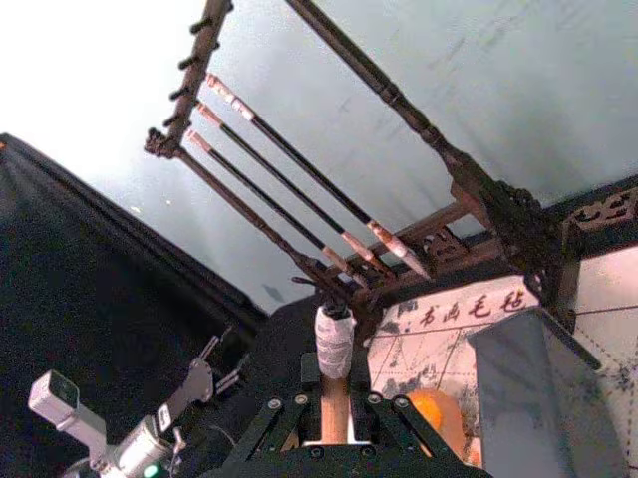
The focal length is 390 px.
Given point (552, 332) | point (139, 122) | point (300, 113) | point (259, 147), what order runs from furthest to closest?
point (139, 122), point (259, 147), point (300, 113), point (552, 332)

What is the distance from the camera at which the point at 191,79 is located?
0.34 m

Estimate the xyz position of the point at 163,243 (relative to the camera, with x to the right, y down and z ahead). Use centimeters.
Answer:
(-40.5, 1.1, 103.9)

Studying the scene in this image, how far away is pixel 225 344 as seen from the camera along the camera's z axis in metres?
0.57

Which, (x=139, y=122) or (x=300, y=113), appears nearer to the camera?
(x=300, y=113)

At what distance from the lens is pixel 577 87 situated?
0.30 metres

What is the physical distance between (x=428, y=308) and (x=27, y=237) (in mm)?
973

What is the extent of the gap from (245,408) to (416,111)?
62.8 cm

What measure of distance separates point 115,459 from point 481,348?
450 millimetres

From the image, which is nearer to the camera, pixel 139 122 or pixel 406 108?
pixel 406 108

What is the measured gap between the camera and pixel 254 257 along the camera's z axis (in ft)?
2.82

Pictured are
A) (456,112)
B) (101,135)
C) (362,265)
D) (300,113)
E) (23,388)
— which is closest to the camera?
(456,112)

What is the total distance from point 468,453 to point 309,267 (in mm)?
257

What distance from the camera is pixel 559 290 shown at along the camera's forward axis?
0.916 feet

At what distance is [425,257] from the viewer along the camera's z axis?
36.4 cm

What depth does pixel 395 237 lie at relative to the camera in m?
0.35

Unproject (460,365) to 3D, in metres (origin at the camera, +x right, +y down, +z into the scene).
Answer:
(0.123, 0.109, 0.336)

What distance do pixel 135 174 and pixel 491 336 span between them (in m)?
0.80

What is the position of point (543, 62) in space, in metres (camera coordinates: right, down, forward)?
(0.176, -0.138, 0.302)

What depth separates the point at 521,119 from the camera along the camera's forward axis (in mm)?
344

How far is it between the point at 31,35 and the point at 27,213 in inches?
19.61

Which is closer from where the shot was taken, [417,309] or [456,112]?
[456,112]

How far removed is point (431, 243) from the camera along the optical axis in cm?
34.7
